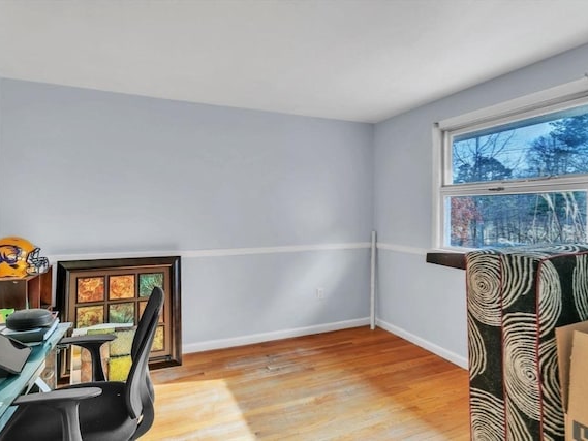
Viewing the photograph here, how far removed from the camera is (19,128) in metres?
2.71

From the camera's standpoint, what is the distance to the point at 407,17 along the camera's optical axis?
1.83m

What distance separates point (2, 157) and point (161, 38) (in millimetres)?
1659

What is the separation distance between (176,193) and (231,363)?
158 centimetres

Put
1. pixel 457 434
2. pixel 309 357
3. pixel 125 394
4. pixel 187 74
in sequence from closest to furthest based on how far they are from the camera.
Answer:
1. pixel 125 394
2. pixel 457 434
3. pixel 187 74
4. pixel 309 357

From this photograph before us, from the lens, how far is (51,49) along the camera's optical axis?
7.20 ft

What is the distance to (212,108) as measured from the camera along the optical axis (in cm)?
329

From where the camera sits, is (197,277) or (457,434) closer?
(457,434)

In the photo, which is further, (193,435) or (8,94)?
(8,94)

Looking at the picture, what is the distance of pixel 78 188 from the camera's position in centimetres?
288

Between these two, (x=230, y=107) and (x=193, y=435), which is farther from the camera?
(x=230, y=107)

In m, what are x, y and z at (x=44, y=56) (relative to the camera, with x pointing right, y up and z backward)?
(-1.63, 1.07, -2.30)

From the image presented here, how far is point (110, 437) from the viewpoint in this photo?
1289 mm

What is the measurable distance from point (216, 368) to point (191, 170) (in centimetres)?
174

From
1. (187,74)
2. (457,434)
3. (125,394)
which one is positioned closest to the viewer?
(125,394)

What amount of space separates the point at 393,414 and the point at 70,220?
111 inches

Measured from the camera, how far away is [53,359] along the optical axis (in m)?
2.39

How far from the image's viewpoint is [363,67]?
2472mm

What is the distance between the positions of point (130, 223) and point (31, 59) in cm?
134

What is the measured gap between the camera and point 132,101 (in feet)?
9.90

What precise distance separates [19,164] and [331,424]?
295cm

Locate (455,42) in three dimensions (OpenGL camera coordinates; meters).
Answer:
(0.96, 1.06, -2.09)

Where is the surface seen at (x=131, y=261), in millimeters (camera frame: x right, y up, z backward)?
(-1368, -348, -2963)
